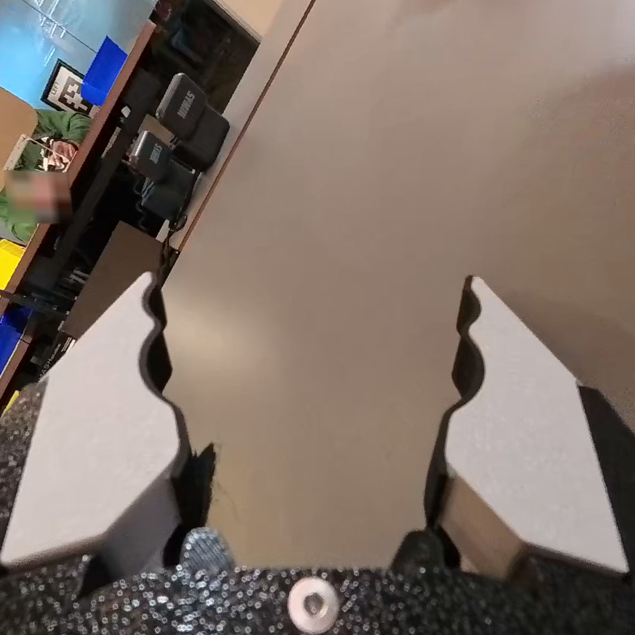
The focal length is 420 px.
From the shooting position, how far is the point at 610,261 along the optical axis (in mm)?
128

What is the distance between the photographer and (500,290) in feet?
0.500

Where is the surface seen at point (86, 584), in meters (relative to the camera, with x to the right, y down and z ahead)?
(-0.031, 0.035, 0.056)

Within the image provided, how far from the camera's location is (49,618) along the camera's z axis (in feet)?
0.168

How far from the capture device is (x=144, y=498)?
0.065 metres

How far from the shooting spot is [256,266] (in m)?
0.320

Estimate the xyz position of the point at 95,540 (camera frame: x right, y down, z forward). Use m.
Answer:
(-0.031, 0.031, 0.059)

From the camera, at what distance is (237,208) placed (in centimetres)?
41.4

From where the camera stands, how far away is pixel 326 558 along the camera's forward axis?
6.36 inches

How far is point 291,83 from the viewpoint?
447 millimetres

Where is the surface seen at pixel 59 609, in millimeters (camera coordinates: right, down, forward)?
(-32, 36, 52)

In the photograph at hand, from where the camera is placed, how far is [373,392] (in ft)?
0.585
